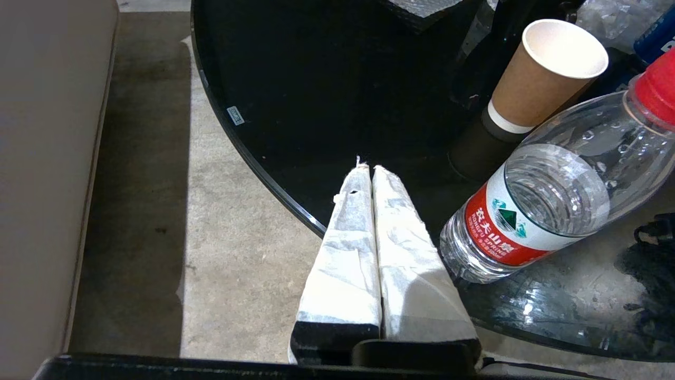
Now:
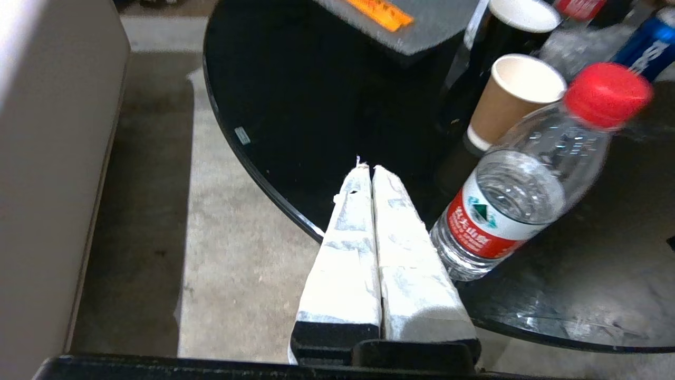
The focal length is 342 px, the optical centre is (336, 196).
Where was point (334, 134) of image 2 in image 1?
[337, 113]
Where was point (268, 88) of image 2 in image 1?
[264, 59]
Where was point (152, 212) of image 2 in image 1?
[151, 188]
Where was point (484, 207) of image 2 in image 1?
[512, 214]
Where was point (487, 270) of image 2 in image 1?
[505, 275]
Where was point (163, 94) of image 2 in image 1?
[158, 60]
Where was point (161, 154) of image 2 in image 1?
[158, 126]
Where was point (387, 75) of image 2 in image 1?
[398, 41]
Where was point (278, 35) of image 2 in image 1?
out of view
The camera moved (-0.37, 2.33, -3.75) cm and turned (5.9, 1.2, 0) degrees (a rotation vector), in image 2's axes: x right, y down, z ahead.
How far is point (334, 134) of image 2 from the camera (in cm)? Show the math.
Same point in image 1: (337, 113)
Lens distortion: small
Corrected for the turn = (337, 113) rotated by (-5.9, -1.2, 0) degrees = (330, 149)
Shift in y = 149 - 134 = 15 px
Pixels from centre = 149 - 196 = -47 px
Depth = (focal length × move down - pixels from centre × move ahead) / shift = (342 × 2.33 - (-47) × (-3.75)) / 15 = (796.86 - 176.25) / 15 = 620.61 / 15 = 41.4 cm
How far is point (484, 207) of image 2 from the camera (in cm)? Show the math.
Same point in image 1: (512, 214)
Lens distortion: small
Corrected for the turn = (512, 214) rotated by (-5.9, -1.2, 0) degrees = (505, 249)
Shift in y = 249 - 207 = 42 px
Pixels from centre = 249 - 196 = 53 px
Depth = (focal length × move down - pixels from centre × move ahead) / shift = (342 × 2.33 - 53 × (-3.75)) / 42 = (796.86 - (-198.75)) / 42 = 995.61 / 42 = 23.7 cm
